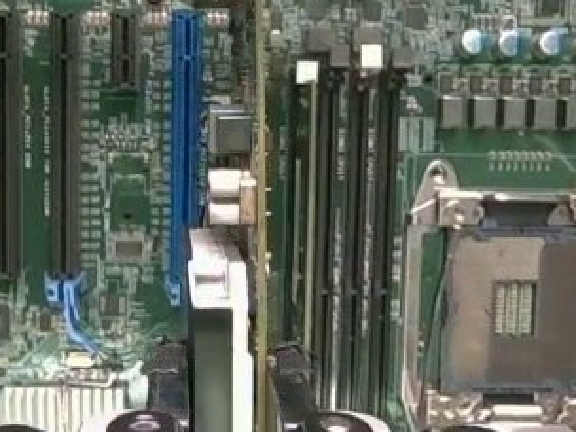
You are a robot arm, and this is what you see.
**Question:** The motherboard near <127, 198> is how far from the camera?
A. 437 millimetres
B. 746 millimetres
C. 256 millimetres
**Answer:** C.

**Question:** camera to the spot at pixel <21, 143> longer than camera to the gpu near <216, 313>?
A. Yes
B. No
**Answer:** A.

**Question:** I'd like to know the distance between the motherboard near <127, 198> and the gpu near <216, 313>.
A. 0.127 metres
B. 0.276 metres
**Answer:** A.

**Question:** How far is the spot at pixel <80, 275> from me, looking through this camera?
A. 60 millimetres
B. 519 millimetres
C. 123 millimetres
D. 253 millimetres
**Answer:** D.

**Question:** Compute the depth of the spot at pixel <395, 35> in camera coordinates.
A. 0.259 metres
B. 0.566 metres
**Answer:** A.

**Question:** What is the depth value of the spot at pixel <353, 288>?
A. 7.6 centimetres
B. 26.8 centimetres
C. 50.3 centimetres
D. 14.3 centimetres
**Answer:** B.

